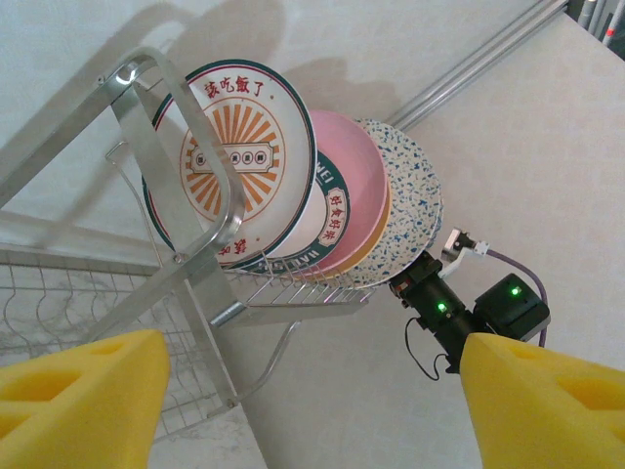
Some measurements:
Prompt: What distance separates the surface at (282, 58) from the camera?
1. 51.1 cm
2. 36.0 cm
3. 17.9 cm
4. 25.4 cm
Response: 1

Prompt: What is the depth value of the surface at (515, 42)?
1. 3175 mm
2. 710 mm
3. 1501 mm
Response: 2

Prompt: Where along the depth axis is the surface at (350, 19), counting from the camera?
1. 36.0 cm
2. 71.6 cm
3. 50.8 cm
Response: 3

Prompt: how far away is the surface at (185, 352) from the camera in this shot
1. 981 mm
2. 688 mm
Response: 2

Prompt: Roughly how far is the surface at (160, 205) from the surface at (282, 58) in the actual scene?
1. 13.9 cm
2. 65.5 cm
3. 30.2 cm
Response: 3

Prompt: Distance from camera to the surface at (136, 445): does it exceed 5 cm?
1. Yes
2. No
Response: 1

